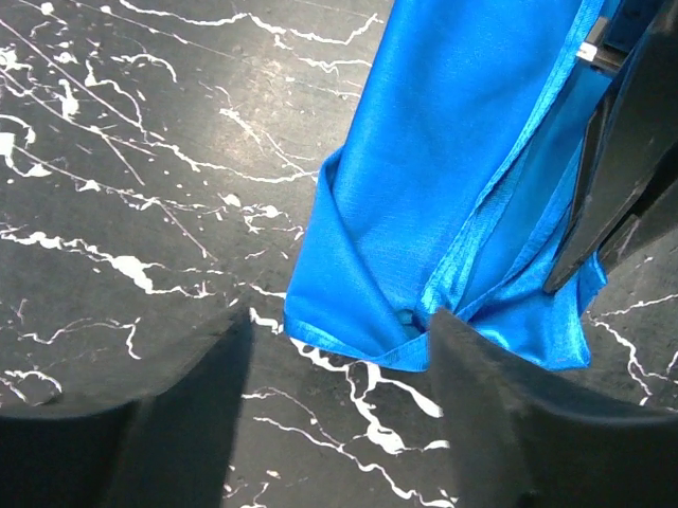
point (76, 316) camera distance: 25.9 cm
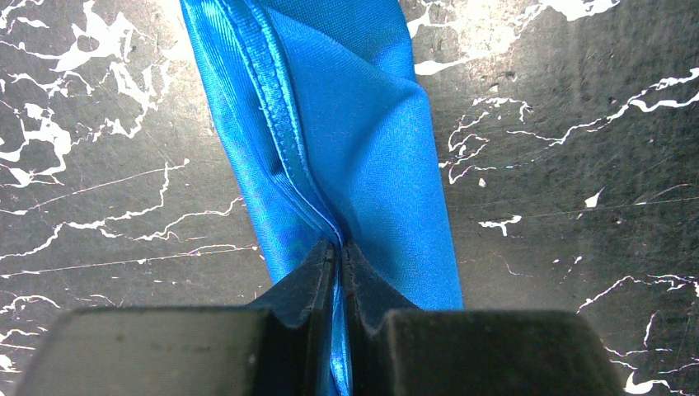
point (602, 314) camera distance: 15.3 cm
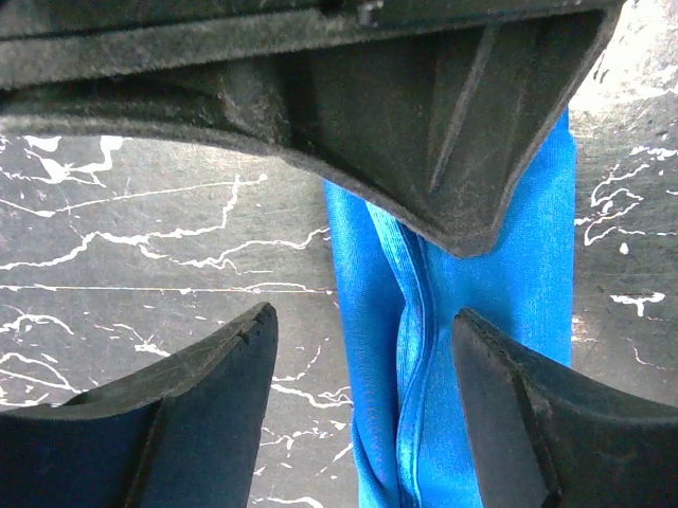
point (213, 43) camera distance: 6.2 cm
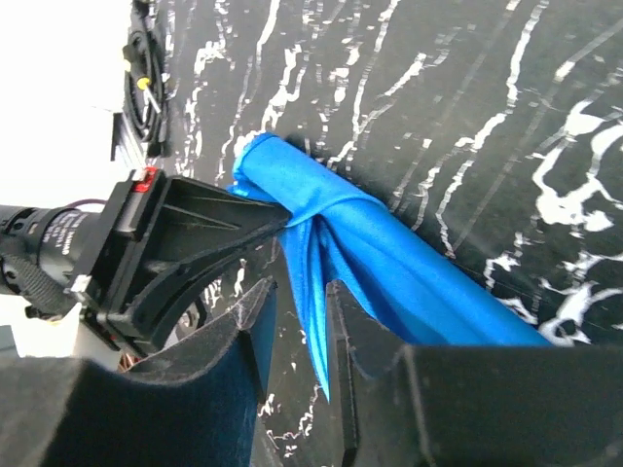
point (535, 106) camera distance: 15.3 cm
